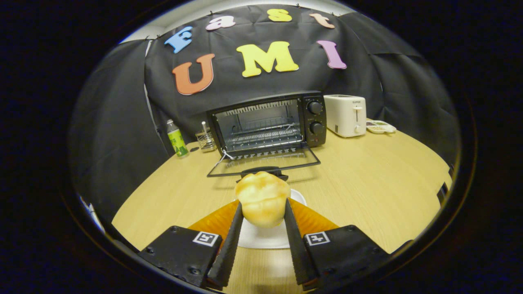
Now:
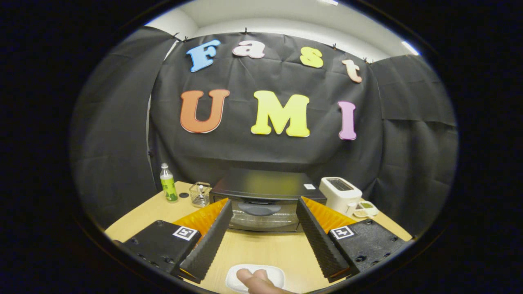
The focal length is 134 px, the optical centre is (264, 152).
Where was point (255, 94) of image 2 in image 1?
[238, 49]
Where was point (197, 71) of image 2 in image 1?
[180, 51]
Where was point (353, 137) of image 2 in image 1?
[343, 66]
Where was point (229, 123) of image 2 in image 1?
[222, 75]
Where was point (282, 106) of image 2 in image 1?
[265, 51]
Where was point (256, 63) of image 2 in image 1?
[230, 30]
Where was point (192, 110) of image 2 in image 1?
[185, 77]
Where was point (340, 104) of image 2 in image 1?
[320, 42]
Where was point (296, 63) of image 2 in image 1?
[266, 22]
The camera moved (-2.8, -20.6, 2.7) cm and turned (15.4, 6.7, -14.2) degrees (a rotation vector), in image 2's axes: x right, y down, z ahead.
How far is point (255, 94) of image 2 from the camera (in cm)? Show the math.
Same point in image 1: (238, 49)
Lens distortion: too large to triangulate
Estimated depth ≈ 73.1 cm
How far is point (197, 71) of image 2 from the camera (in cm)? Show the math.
Same point in image 1: (180, 51)
Lens distortion: too large to triangulate
Estimated depth ≈ 66.8 cm
